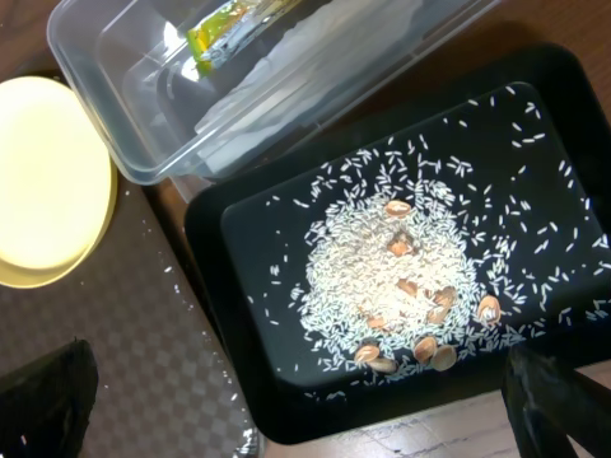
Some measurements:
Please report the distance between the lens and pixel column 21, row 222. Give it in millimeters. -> 373 millimeters.
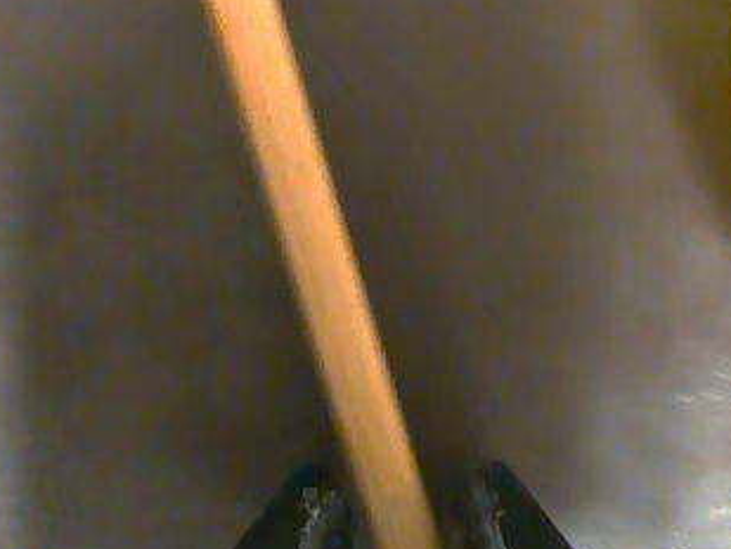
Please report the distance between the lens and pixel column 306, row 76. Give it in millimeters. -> 93 millimeters.
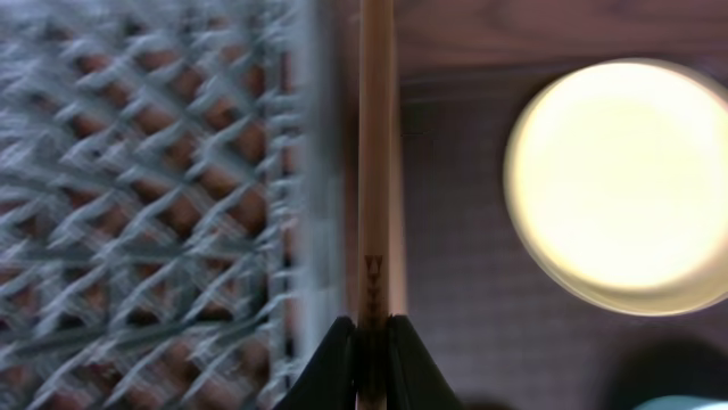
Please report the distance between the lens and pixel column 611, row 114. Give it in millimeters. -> 289 millimeters.
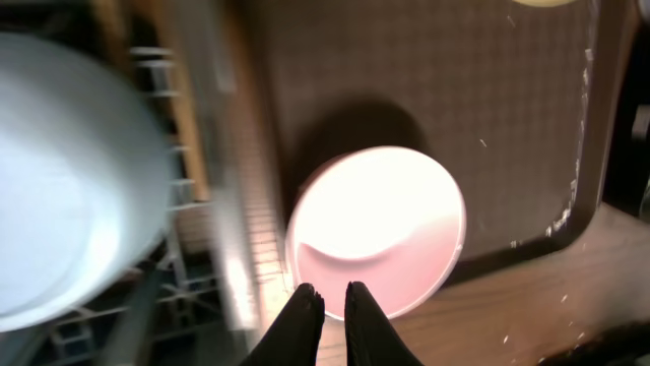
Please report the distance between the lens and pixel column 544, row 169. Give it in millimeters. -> 295 millimeters.
